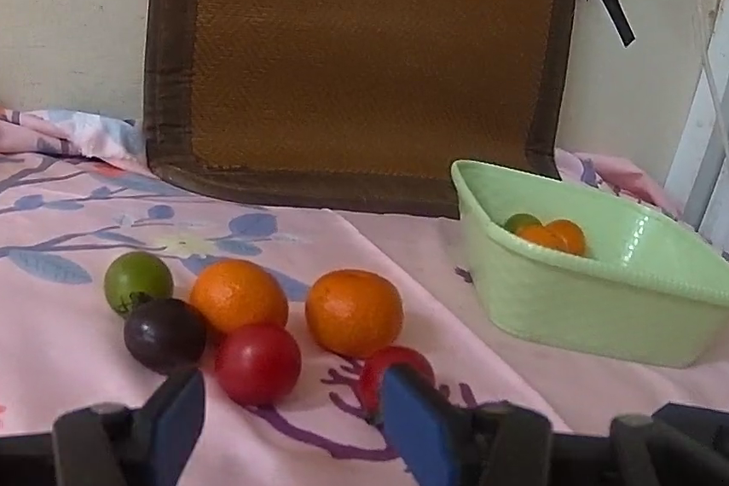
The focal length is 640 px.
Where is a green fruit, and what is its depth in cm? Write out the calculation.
Position in the image: (136, 284)
Edge pixels: (104, 293), (167, 266)
Apparent size = sqrt((167 - 104)^2 + (293 - 266)^2) = 69 px
Actual size ≈ 2.7 cm
Distance from the camera = focal length * actual size / apparent size = 640 * 2.7 / 69 = 25.0 cm
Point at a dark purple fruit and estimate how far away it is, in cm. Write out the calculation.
Position in the image: (164, 333)
Edge pixels: (124, 336), (208, 336)
Apparent size = 208 - 124 = 84 px
Actual size ≈ 3.0 cm
Distance from the camera = focal length * actual size / apparent size = 640 * 3.0 / 84 = 22.9 cm
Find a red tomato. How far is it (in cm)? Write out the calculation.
Position in the image: (257, 363)
Edge pixels: (212, 365), (301, 365)
Apparent size = 301 - 212 = 89 px
Actual size ≈ 3.0 cm
Distance from the camera = focal length * actual size / apparent size = 640 * 3.0 / 89 = 21.6 cm
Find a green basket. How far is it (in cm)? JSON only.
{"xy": [630, 317], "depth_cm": 28.1}
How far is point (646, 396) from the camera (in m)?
0.27
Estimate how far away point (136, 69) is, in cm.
46.3
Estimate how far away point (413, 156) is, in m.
0.53
